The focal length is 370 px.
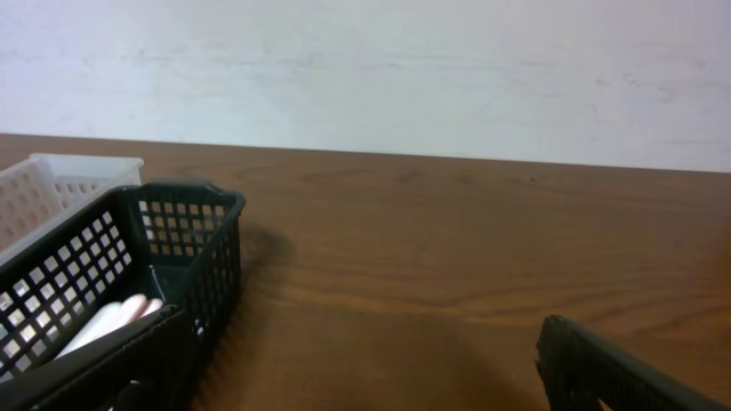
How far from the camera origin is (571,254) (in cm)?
38.8

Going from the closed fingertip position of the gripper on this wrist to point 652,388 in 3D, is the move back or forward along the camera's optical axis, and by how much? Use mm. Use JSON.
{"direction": "back", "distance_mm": 34}

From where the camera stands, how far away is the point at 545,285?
0.345 metres

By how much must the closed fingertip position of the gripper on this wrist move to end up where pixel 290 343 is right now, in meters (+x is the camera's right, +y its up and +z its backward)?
(-0.056, -0.074, -0.194)

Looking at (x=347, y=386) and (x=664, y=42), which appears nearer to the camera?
(x=347, y=386)

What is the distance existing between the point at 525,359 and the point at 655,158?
469 mm

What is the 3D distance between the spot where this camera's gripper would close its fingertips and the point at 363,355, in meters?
0.202

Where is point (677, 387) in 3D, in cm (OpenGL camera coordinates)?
(5.3, -3.1, -6.2)

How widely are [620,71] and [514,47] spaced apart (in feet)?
0.494

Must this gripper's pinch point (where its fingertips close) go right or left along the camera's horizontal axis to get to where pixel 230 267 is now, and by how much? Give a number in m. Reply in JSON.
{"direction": "left", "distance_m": 0.111}

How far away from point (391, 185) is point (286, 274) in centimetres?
21.3

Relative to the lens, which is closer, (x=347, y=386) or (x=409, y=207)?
(x=347, y=386)

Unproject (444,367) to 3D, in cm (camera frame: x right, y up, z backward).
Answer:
(6.1, -12.0, -27.2)

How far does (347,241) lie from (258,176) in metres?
0.202

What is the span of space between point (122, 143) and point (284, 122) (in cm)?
29.6

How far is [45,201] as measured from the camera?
1.222 ft

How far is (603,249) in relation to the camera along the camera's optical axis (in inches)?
15.53

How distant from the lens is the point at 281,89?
0.564 meters

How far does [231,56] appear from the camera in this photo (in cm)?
54.8

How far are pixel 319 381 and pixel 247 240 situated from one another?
0.192 meters

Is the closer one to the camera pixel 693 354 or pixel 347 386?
pixel 347 386

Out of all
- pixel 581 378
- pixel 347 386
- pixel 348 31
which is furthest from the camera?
pixel 348 31

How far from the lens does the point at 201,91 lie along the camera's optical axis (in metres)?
0.580

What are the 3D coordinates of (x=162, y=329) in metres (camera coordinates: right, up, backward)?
(-0.046, -0.029, -0.086)

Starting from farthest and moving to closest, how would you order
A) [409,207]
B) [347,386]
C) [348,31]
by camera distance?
[348,31] → [409,207] → [347,386]

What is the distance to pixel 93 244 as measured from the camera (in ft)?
1.038

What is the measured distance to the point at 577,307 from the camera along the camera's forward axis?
323 mm
